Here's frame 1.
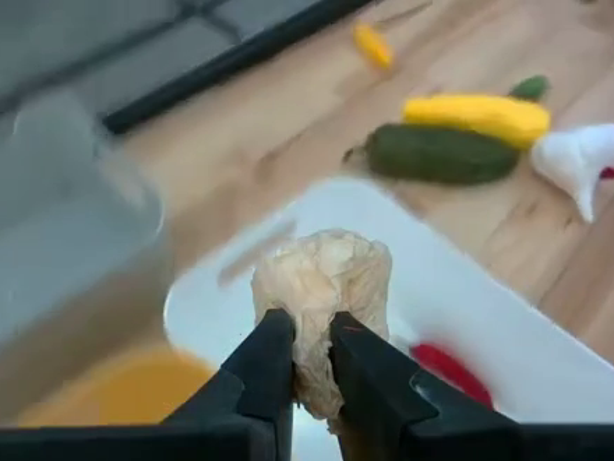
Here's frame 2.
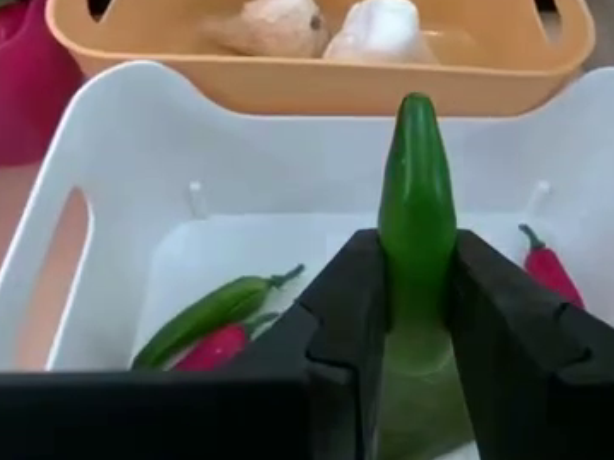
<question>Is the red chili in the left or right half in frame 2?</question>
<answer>left</answer>
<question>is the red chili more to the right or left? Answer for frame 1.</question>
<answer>right</answer>
